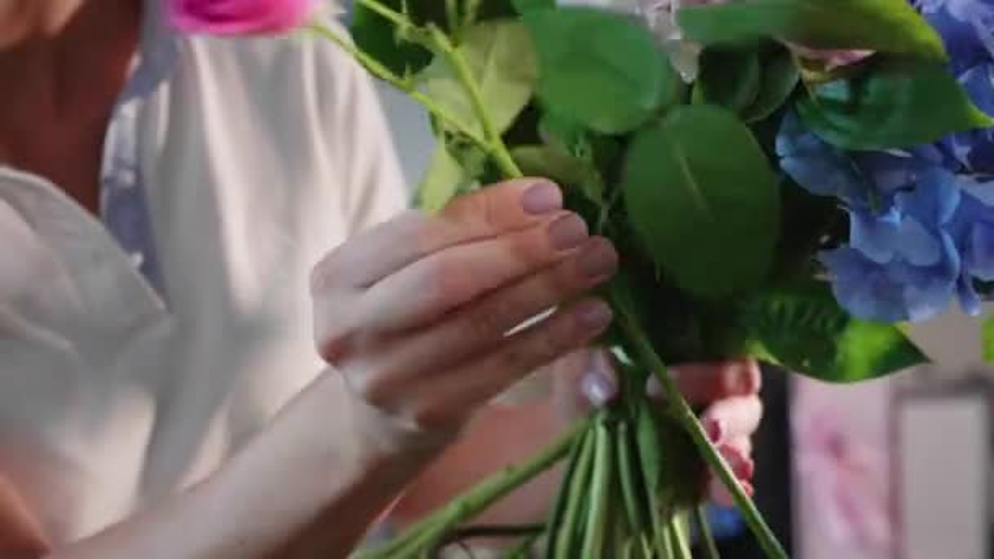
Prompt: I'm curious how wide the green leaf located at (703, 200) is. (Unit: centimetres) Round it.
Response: 5 centimetres

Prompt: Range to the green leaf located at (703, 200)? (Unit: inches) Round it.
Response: 32 inches

